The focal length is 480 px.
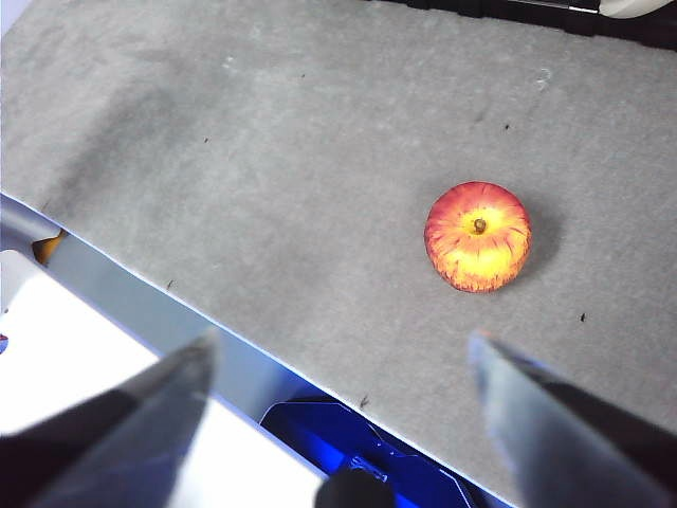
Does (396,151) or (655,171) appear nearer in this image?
(655,171)

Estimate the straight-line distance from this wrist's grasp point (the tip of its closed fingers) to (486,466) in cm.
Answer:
22.7

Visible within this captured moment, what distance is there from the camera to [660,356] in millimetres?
300

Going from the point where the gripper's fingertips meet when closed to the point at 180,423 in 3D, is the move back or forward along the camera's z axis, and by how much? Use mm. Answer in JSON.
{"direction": "back", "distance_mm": 27}

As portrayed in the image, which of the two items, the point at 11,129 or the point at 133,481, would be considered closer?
the point at 133,481

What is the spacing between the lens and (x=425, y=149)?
412 millimetres

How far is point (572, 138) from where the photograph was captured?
0.373 meters

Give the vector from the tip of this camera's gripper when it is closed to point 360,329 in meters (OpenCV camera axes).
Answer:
(0.010, 0.035, 0.238)

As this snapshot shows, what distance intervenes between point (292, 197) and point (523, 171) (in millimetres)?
200

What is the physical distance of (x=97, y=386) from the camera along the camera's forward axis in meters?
0.429

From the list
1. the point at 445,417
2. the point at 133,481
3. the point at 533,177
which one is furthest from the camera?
the point at 533,177

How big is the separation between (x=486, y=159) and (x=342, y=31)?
22.3 cm

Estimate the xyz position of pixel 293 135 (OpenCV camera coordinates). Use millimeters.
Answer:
(-53, -114, 468)

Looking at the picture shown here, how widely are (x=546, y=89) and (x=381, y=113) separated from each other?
14.1cm

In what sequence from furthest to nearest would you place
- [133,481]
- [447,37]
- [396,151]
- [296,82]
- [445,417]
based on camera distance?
[296,82]
[447,37]
[396,151]
[445,417]
[133,481]

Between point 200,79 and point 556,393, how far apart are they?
0.542 m

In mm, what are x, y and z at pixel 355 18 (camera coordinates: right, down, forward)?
(9, -244, 499)

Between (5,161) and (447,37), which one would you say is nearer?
(447,37)

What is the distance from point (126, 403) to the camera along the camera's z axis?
0.292ft

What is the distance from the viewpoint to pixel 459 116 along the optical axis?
413 mm

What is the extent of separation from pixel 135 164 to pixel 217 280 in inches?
7.53

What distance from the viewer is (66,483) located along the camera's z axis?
70mm

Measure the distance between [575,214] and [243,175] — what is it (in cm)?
29.8

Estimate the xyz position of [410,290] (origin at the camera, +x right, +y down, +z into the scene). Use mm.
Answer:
(50, 30, 370)

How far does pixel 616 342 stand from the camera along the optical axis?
31.1cm

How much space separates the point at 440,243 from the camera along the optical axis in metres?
0.309

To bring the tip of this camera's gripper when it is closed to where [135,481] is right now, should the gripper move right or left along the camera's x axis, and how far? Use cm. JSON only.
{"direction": "left", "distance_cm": 3.9}
